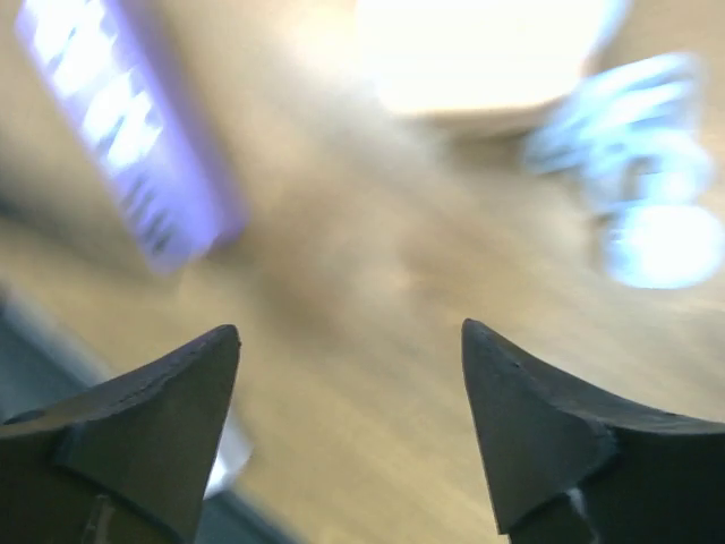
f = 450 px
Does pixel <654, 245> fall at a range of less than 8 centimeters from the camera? nope
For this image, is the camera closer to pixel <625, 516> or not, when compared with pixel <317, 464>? yep
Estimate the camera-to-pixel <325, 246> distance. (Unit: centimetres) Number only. 26.0
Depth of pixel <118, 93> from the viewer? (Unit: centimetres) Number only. 23.5
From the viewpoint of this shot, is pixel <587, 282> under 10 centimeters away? nope
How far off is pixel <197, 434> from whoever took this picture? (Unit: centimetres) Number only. 11.7
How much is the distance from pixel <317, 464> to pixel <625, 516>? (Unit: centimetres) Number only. 24.8
